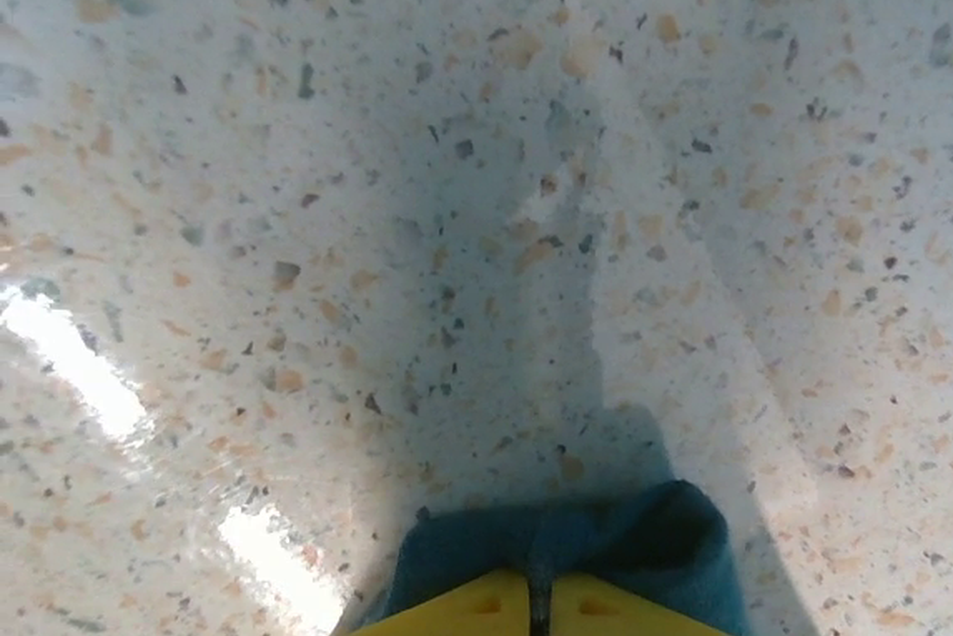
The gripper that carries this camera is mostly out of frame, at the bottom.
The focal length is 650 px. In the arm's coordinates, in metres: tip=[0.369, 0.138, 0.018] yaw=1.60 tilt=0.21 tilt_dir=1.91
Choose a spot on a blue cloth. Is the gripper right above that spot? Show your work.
Blue cloth: pixel (656, 545)
Spot straight below the gripper: (530, 569)
Offset right in the image ≈ 0.017 m
Offset up in the image ≈ 0.008 m
Image right, in the arm's axes = (cos(yaw), sin(yaw)) = (cos(1.60), sin(1.60)) = (-0.029, 1.000)
Image up, in the arm's axes = (-sin(yaw), cos(yaw)) = (-1.000, -0.029)
Move = offset right * image right + offset up * image up = 0.017 * (-0.029, 1.000) + 0.008 * (-1.000, -0.029) = (-0.008, 0.017) m
Goal = tip + move = (0.369, 0.138) + (-0.008, 0.017) = (0.361, 0.155) m
Distance to move = sqrt((-0.008)^2 + 0.017^2) = 0.019 m
Lined up (within 0.02 m)? 0.019 < 0.02, so yes
